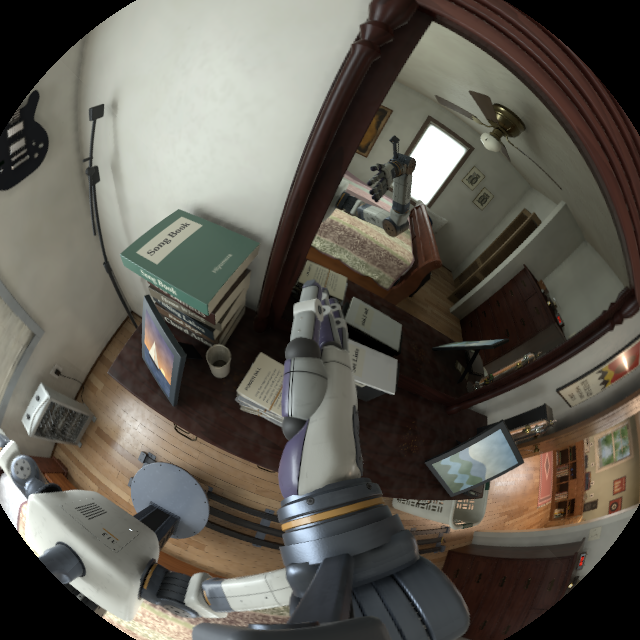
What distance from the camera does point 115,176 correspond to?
1.463ft

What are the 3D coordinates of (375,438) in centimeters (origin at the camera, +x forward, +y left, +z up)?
(66.8, -18.9, -40.3)

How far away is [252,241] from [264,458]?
580 mm

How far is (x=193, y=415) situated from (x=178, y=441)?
0.92m

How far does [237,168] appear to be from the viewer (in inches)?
15.90

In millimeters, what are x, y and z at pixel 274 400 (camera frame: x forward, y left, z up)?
(520, 113, -200)

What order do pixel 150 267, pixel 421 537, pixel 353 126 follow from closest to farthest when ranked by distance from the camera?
1. pixel 353 126
2. pixel 150 267
3. pixel 421 537

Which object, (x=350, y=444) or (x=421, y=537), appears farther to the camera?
(x=421, y=537)

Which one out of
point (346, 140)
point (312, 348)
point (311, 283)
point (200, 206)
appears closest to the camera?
point (312, 348)

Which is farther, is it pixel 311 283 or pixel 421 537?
pixel 421 537

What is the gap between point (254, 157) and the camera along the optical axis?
0.38 m

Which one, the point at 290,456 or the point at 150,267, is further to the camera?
the point at 150,267

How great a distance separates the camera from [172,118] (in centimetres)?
30.0

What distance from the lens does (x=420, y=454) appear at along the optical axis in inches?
26.86

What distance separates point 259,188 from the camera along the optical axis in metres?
0.44

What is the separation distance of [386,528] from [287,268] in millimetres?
521

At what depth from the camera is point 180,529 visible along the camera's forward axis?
1.998 ft

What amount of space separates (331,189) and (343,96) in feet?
0.57

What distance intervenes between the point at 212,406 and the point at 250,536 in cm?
114.9

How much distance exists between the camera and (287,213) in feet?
1.25

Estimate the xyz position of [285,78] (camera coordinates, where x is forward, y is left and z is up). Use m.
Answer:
(0.230, 0.063, 0.444)

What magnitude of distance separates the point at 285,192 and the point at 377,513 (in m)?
0.53

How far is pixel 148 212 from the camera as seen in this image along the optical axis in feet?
1.83
